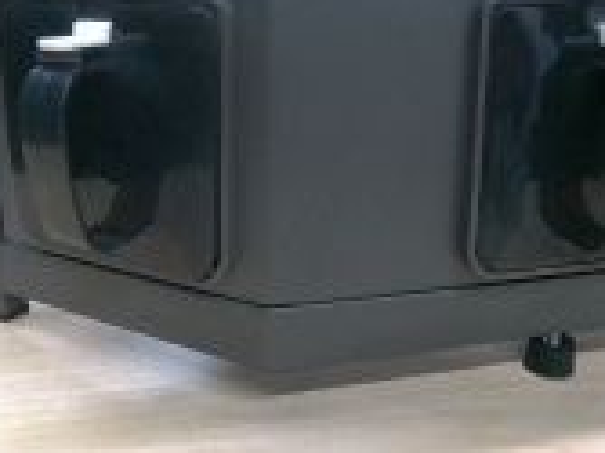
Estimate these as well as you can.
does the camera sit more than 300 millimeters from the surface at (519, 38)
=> No
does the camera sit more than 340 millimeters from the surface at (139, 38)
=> No
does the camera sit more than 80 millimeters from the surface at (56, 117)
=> Yes
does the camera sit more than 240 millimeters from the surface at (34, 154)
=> No
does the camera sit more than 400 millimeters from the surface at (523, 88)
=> No
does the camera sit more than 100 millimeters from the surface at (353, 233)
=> Yes
